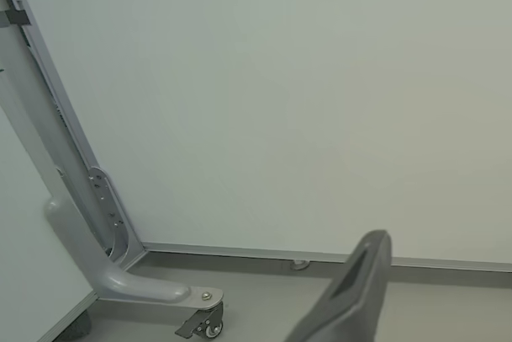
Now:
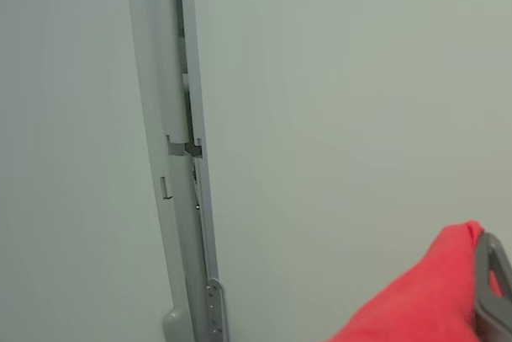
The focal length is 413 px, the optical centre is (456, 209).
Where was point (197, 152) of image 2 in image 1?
[22, 18]
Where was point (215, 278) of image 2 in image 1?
[95, 166]
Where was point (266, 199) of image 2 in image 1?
[123, 61]
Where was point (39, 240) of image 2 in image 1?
out of view
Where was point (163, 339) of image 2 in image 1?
[51, 232]
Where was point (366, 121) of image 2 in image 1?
out of view
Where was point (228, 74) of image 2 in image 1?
out of view
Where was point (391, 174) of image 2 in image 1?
[256, 5]
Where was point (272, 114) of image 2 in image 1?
out of view
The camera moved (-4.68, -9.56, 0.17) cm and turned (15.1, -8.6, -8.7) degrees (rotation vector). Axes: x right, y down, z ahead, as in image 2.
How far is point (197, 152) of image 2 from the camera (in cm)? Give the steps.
Same point in image 1: (22, 18)
Lens distortion: too large to triangulate
Depth ~ 70.9 cm
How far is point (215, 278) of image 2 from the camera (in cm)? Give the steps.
Same point in image 1: (95, 166)
Lens distortion: too large to triangulate
Depth ~ 78.3 cm
